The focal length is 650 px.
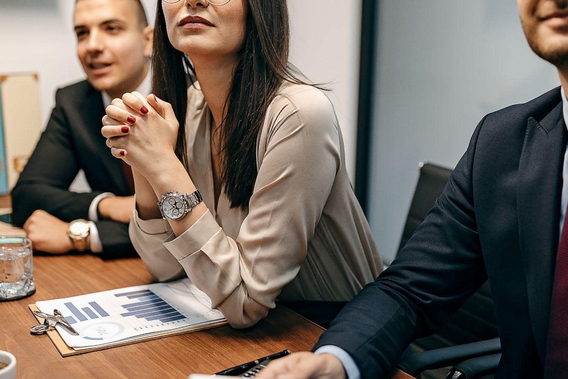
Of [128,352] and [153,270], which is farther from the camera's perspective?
[153,270]

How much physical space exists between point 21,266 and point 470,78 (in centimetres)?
200

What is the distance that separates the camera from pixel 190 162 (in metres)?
1.52

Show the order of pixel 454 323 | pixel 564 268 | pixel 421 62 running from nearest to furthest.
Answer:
pixel 564 268 → pixel 454 323 → pixel 421 62

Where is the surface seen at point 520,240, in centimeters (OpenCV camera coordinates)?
(38, 8, 106)

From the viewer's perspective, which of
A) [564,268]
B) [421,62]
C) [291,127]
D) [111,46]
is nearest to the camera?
[564,268]

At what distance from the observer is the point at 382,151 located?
3171mm

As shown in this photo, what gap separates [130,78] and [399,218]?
1470mm

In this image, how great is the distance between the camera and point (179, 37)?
1.35 m

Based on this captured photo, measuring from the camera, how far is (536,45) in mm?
973

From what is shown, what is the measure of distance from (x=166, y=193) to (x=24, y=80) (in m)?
1.36

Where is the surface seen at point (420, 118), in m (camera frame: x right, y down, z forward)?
(0.62, -0.32, 2.95)

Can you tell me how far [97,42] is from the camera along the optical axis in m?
2.13

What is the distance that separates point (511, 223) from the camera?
1084 millimetres

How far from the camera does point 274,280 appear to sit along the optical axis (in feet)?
3.97

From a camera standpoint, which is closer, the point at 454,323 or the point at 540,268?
the point at 540,268

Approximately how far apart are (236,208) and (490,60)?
1.64m

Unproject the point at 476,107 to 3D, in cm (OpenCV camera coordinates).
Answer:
(80, -34, 269)

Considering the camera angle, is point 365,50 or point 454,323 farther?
point 365,50

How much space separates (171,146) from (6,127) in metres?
1.25

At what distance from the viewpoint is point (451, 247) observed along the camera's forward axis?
118 cm

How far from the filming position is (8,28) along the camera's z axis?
2412mm

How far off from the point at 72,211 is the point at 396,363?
106 centimetres
